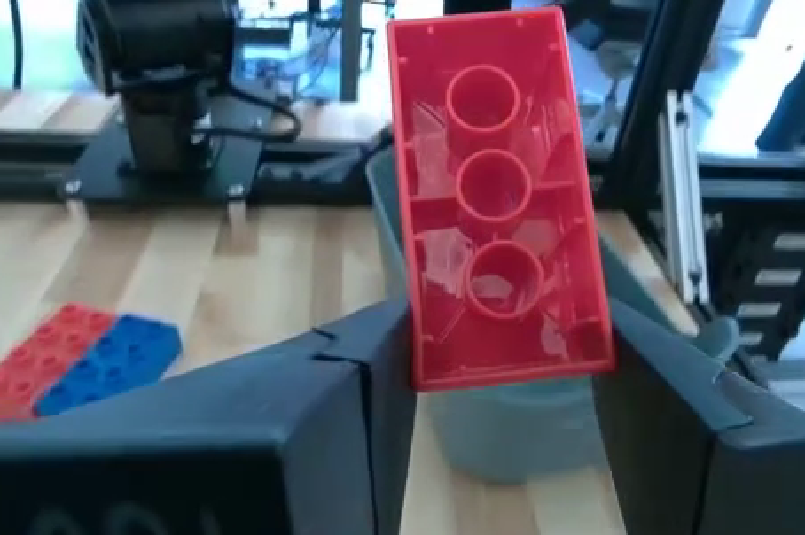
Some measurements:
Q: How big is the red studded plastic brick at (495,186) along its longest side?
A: 6.3 centimetres
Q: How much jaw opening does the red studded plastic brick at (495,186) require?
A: 3.1 centimetres
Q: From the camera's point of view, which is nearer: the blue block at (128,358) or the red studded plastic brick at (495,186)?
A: The red studded plastic brick
